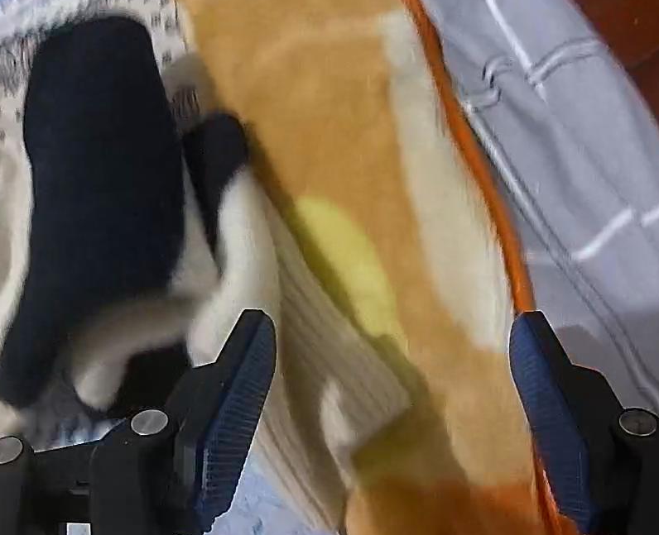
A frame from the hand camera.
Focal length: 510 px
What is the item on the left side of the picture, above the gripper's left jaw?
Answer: It is a bunched black and cream knitted item, which appears to be a garment.
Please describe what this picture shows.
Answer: The picture shows the open jaws of a gripper above several textiles, including a black and cream knitted item, an orange fabric with yellow and cream patches, and a grey fabric with white lines.
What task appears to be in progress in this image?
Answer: The gripper appears to be handling or sorting fabric items, although the exact task is not certain.
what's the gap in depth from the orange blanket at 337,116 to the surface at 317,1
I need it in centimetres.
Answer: 3.3
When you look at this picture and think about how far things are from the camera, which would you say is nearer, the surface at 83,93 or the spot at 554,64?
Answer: surface at 83,93
